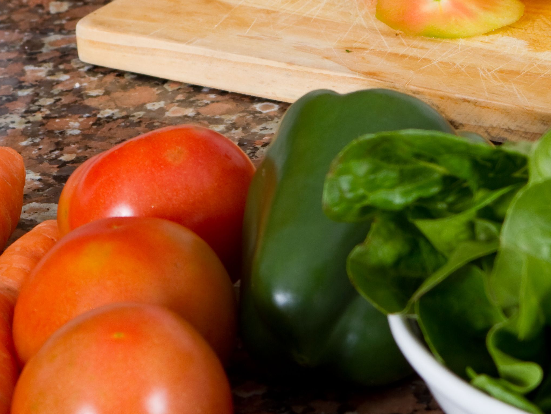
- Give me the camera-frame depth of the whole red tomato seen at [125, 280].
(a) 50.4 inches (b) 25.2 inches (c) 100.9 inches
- (b)
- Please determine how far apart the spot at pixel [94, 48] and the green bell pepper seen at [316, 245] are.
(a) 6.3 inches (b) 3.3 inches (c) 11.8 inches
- (c)
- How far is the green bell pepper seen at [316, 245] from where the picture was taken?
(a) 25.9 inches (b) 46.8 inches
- (a)
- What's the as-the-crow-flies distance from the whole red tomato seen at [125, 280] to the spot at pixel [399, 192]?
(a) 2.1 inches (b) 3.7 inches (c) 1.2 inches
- (b)
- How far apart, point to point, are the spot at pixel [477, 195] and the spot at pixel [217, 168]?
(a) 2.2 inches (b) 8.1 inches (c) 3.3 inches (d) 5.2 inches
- (d)
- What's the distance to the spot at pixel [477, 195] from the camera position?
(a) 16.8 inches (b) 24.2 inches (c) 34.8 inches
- (b)
